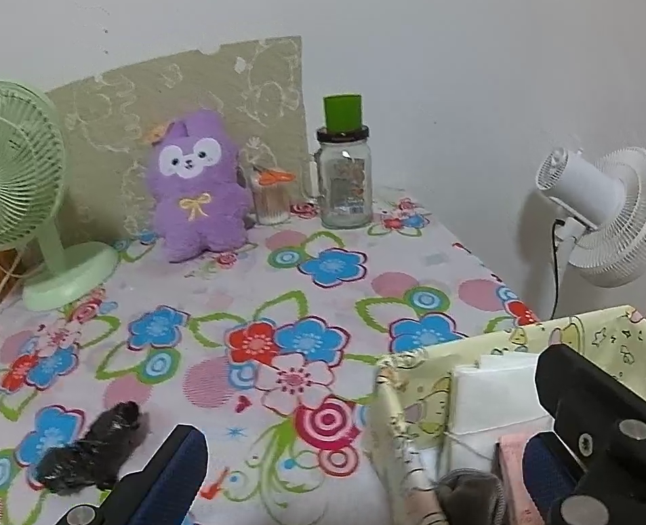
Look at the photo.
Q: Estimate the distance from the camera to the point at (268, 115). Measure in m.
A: 0.644
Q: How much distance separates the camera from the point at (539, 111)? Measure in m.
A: 0.721
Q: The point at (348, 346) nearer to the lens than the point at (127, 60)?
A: yes
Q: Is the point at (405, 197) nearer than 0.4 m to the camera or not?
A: no
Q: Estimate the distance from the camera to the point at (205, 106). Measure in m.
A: 0.614
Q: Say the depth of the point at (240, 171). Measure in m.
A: 0.675
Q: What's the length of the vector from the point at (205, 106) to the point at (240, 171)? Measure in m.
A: 0.126
